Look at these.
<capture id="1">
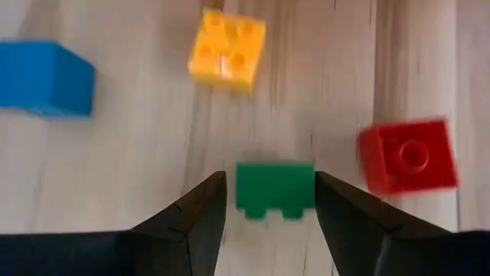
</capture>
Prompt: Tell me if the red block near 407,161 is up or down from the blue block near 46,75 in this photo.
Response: down

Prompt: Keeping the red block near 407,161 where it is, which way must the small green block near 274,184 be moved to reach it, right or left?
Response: right

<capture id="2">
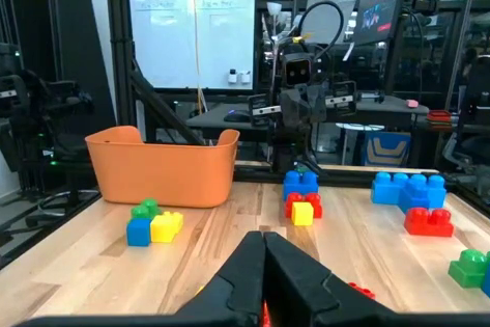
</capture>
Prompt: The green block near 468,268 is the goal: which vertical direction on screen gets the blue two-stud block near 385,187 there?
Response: down

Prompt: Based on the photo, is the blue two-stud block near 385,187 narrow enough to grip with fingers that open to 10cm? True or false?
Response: true

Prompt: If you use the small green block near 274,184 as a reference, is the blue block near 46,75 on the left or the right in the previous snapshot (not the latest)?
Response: left

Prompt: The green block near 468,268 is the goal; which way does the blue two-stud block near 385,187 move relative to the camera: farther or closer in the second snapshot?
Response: closer

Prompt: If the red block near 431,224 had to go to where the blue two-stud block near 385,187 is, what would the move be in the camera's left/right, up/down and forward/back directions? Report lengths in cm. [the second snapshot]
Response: left 1.6cm, up 5.9cm, forward 12.6cm

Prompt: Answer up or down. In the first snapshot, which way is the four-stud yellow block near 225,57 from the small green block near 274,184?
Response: up

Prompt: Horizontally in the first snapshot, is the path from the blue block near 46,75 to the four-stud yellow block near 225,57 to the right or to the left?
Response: right

